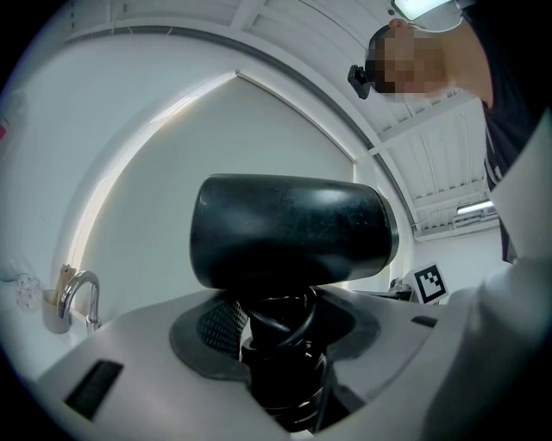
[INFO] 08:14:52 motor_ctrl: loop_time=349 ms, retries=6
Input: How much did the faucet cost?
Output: Can't tell from the photo
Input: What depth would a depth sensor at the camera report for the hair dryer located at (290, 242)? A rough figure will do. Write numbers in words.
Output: seven centimetres
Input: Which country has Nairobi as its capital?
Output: Kenya
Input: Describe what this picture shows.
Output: A wide-angle view of a white room shows a large black cylindrical object in the middle, a faucet on the left and a person at the upper right.
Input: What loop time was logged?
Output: The logged loop time was 349 ms.
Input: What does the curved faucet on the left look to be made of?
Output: Shiny metal
